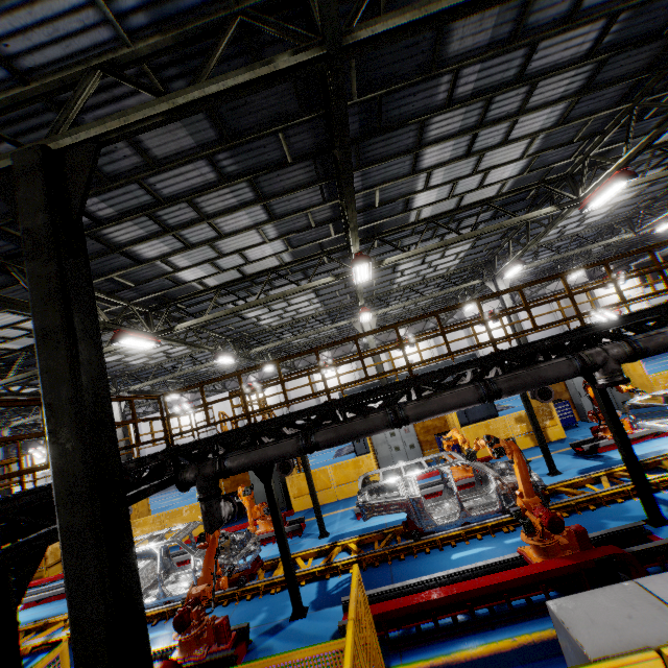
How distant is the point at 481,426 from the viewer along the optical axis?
1444 cm

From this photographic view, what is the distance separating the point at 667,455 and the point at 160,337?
52.9ft

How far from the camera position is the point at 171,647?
6945mm

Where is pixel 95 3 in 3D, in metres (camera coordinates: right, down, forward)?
(-2.65, -3.68, 3.72)

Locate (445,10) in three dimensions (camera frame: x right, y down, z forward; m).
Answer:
(1.26, -3.65, 3.77)

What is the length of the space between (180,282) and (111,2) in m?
7.76

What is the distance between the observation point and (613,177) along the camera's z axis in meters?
9.34

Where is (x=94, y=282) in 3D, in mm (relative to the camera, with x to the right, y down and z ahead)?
(-6634, -1431, 9250)

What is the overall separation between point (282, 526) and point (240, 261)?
7571mm

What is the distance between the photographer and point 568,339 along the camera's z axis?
7500mm

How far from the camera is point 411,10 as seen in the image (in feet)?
12.6

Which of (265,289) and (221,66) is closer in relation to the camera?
(221,66)

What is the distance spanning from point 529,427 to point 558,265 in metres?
16.2

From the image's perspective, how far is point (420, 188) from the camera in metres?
9.48

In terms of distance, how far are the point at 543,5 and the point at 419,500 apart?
9908mm

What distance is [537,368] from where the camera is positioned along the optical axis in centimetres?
701

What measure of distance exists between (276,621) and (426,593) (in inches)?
145

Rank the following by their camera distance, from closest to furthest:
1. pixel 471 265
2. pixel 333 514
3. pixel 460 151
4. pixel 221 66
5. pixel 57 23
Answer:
pixel 57 23
pixel 221 66
pixel 460 151
pixel 333 514
pixel 471 265

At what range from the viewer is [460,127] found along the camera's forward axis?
24.7ft

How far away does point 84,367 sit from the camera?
3.51m

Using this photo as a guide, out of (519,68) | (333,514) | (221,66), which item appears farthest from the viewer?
(333,514)

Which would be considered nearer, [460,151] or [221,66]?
[221,66]

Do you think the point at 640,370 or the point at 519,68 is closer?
the point at 519,68
